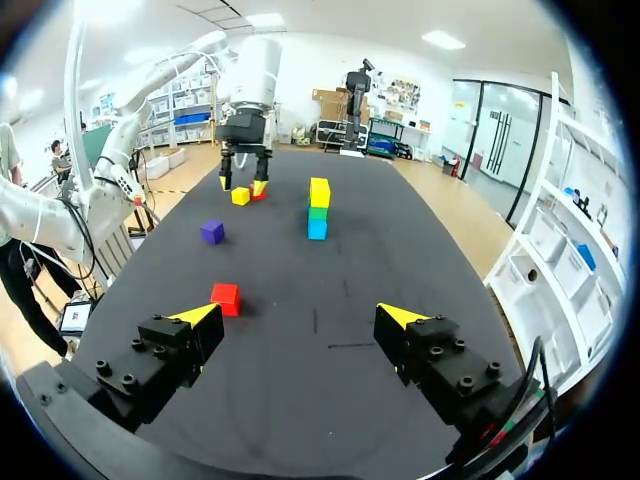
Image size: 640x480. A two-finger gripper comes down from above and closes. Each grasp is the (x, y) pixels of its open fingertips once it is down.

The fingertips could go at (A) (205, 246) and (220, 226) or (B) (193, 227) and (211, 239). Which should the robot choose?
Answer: A

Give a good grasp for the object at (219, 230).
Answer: [[194, 235], [233, 236]]

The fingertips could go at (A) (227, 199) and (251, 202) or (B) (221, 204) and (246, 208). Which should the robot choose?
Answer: A

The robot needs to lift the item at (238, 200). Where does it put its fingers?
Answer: [[228, 197], [253, 201]]

